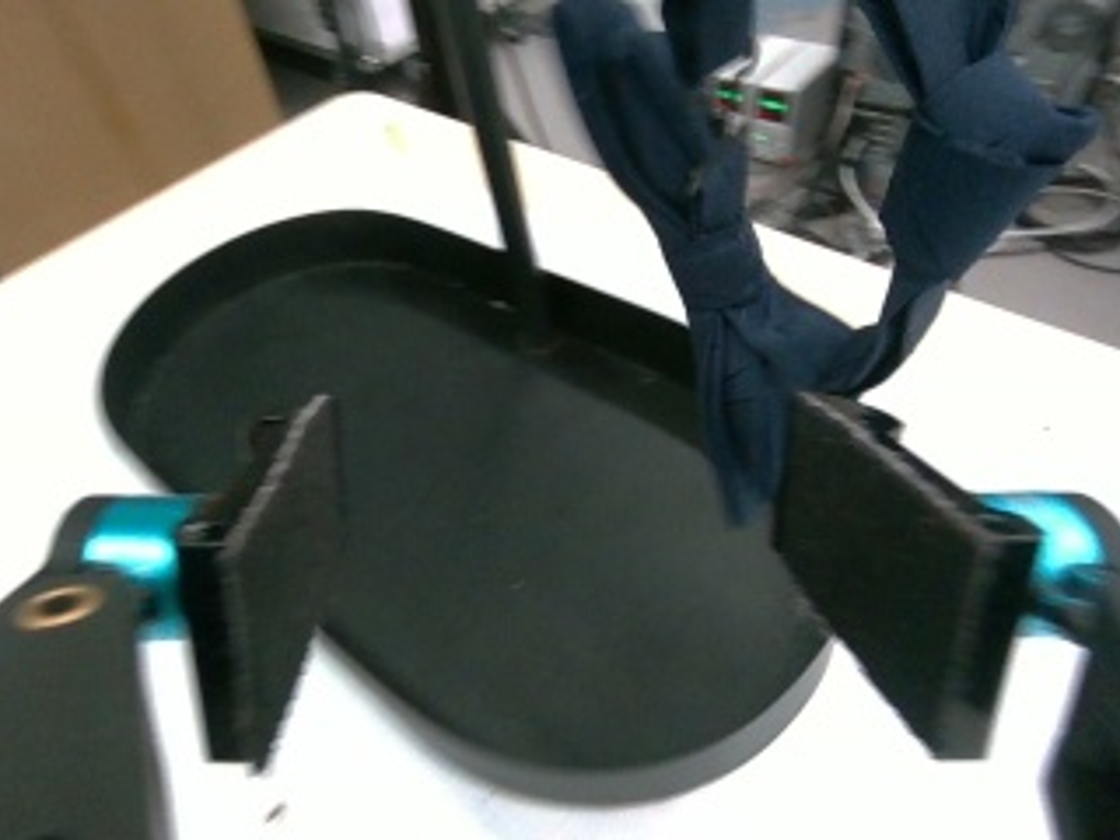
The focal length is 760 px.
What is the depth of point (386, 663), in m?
0.224
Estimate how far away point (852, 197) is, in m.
1.373
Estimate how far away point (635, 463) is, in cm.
25.6
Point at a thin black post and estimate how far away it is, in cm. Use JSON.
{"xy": [470, 85], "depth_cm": 21.7}
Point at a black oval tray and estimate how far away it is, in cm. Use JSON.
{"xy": [579, 624], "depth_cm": 22.0}
